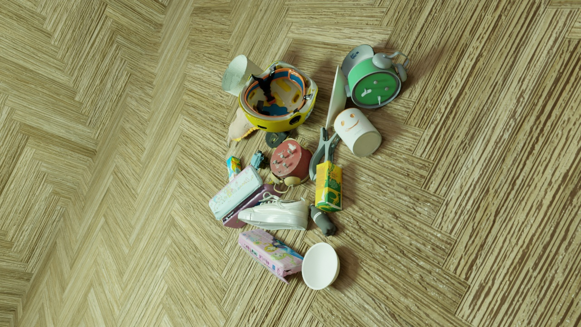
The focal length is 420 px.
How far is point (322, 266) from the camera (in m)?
0.973
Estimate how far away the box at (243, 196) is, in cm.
124.9
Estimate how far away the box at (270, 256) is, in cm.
112.5
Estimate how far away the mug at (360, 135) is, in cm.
104.2
